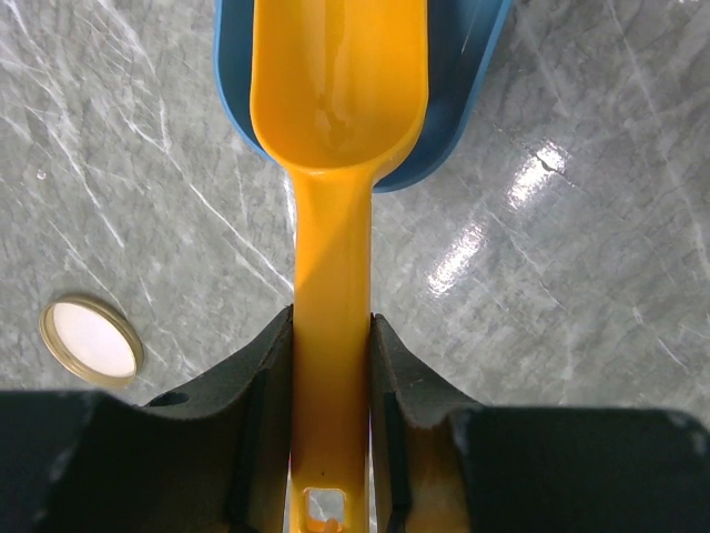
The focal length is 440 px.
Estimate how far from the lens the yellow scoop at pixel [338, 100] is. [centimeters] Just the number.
12.3
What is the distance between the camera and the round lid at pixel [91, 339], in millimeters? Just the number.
342
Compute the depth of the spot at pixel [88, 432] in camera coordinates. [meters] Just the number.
0.033
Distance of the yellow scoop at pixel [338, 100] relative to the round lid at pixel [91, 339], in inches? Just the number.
12.5
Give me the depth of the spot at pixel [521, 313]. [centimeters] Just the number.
23.9
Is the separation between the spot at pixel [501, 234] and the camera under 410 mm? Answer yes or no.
yes
